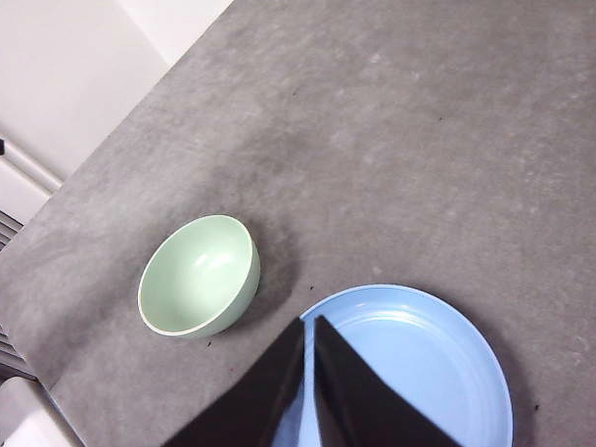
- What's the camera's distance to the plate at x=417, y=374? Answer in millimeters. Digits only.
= 351
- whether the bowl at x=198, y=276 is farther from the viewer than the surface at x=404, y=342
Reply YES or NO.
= YES
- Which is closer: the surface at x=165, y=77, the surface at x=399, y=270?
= surface at x=399, y=270
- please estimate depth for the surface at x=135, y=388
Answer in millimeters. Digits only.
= 470
